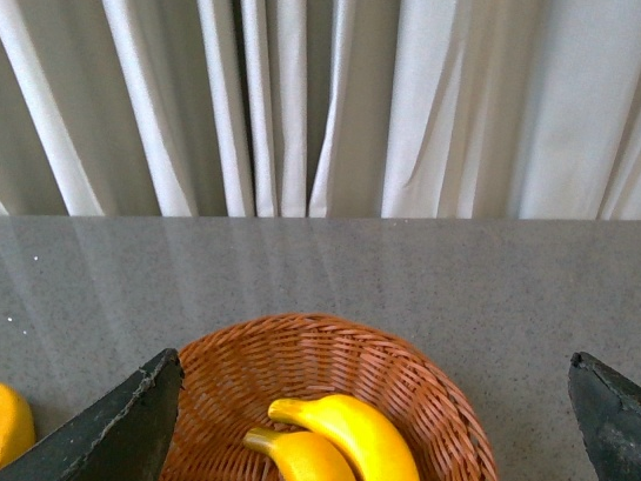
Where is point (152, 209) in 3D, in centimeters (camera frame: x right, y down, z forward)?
(-25.0, -4.5, 70.8)

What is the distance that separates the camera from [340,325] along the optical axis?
35.6cm

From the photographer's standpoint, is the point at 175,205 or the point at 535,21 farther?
the point at 175,205

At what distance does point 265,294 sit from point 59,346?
0.201 meters

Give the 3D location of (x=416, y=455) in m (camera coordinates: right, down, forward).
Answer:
(0.064, 0.143, 0.302)

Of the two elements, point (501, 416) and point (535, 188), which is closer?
point (501, 416)

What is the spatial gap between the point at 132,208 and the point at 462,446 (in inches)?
23.49

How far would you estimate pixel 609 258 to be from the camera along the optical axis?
54.0 cm

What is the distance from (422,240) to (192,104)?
0.343m

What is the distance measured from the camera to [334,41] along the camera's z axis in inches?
20.23

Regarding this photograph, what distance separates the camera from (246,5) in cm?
50.6

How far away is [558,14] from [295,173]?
1.121ft

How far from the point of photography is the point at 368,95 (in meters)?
0.562

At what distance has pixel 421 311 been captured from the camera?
0.470 meters

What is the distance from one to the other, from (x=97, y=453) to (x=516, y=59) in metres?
0.571

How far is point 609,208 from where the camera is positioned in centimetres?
59.4

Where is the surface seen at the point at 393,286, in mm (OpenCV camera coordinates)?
(80, 50, 509)

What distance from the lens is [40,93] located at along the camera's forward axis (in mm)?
580

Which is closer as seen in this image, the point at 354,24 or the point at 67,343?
the point at 67,343

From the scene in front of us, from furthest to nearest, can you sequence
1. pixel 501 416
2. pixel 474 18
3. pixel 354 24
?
pixel 354 24 > pixel 474 18 > pixel 501 416

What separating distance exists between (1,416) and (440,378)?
1.020 feet

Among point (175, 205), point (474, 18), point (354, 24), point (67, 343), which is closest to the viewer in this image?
point (67, 343)

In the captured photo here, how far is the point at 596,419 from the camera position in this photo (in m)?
0.087
